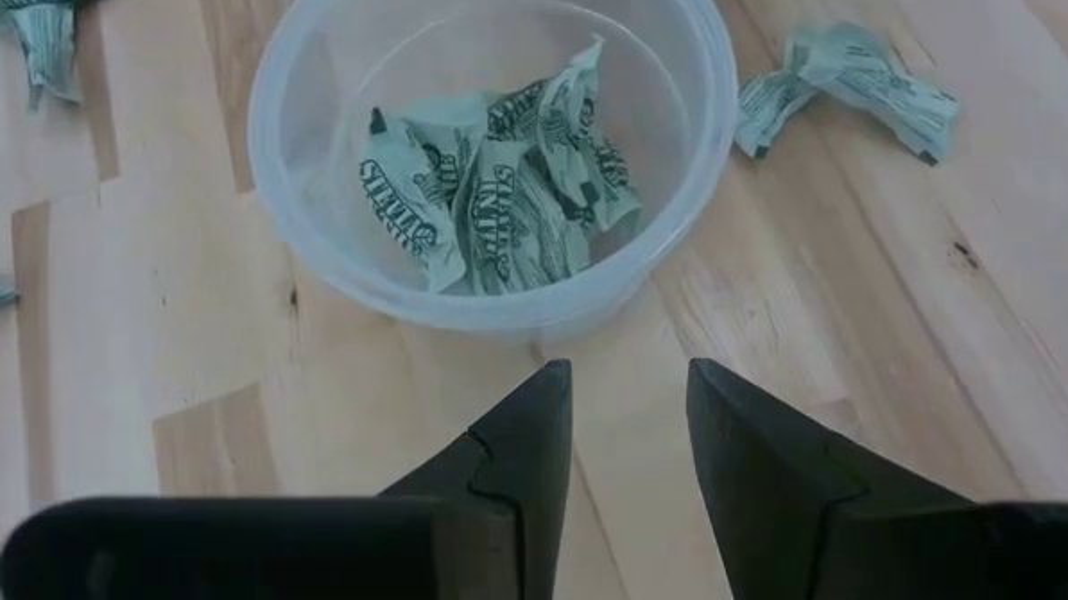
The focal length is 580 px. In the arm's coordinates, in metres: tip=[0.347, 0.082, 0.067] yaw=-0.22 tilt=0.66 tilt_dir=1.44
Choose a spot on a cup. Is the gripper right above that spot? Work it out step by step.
Cup: pixel (538, 310)
Where the gripper would land: (628, 414)
Error right in the picture ≈ -0.019 m
Error up in the picture ≈ 0.014 m
Picture right, in the arm's axes = (cos(yaw), sin(yaw)) = (cos(-0.22), sin(-0.22)) = (0.976, -0.218)
Picture up, in the arm's axes = (-sin(yaw), cos(yaw)) = (0.218, 0.976)
Move = error right × picture right + error up × picture up = -0.019 × (0.976, -0.218) + 0.014 × (0.218, 0.976) = (-0.015, 0.018) m
New position = tip + move = (0.347, 0.082) + (-0.015, 0.018) = (0.332, 0.100) m
Length of the move = √((-0.015)² + 0.018²) = 0.023 m
Lined up (within 0.02 m)? 0.023 ≥ 0.02, so no
